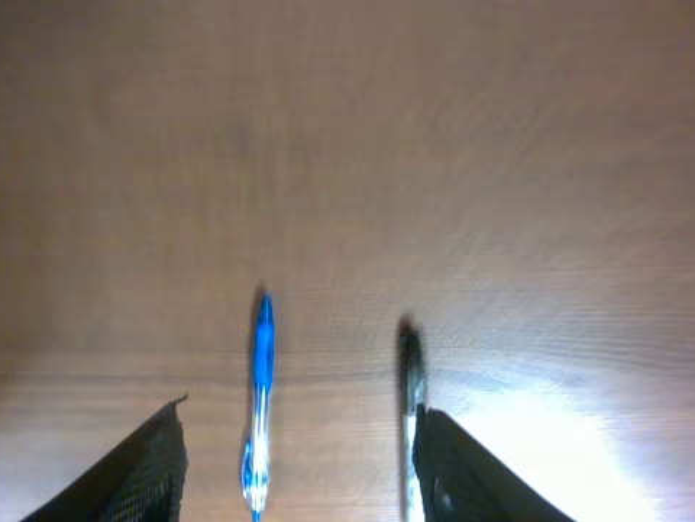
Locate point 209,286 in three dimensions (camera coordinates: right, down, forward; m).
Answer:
(-0.081, 0.015, 0.269)

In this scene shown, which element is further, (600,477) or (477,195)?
(600,477)

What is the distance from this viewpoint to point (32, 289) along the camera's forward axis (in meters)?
0.262

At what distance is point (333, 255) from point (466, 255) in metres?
0.076

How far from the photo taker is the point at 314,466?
0.946ft

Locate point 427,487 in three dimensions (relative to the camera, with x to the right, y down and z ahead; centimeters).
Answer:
(1.5, 4.2, 8.9)

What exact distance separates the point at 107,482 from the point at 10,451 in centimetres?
29.3

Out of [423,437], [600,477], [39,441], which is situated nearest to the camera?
[423,437]

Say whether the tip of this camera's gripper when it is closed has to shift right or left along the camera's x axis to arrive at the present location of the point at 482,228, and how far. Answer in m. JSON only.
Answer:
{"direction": "right", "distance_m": 0.085}

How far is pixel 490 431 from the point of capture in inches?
11.50

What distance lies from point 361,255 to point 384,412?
3.79 inches

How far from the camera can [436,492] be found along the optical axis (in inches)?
3.28

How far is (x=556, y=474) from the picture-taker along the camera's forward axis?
29.9 centimetres

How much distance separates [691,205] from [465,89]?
0.470ft

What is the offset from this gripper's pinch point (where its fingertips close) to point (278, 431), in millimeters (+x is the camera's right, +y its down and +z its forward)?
(-33, 69, 189)

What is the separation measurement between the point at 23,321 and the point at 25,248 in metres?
0.044

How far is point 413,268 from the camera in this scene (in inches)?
10.84

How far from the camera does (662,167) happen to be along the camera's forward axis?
276 millimetres

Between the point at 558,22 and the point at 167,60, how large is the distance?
21.3cm

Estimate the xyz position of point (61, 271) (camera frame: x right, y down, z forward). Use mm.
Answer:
(-169, 6, 262)

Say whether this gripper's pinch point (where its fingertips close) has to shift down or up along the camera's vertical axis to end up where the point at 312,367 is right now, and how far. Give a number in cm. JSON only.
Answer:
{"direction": "down", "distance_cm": 2.9}

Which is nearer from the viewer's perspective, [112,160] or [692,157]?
[112,160]

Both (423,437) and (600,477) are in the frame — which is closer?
(423,437)

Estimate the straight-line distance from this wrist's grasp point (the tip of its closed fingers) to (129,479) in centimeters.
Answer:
3.8

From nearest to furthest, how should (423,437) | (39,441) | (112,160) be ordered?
(423,437) → (112,160) → (39,441)

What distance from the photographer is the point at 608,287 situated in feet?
0.933

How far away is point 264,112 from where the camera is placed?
0.845ft
